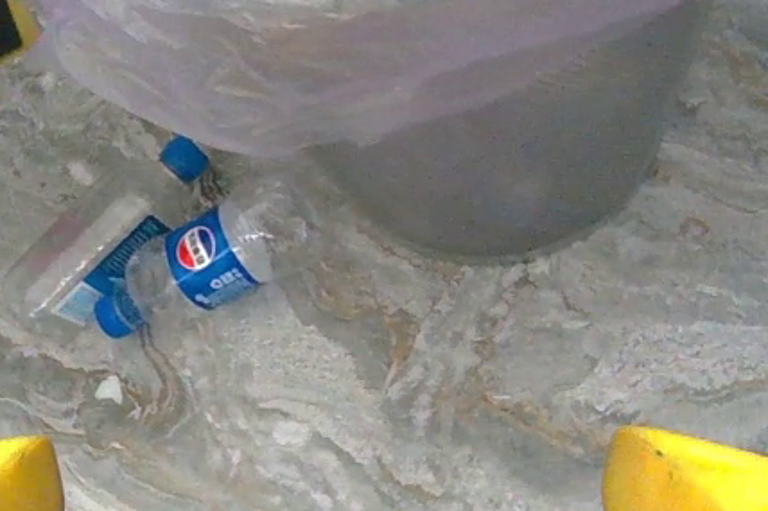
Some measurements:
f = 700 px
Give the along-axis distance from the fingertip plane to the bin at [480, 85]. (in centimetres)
12.7 cm
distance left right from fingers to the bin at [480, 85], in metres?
0.044 m to the right
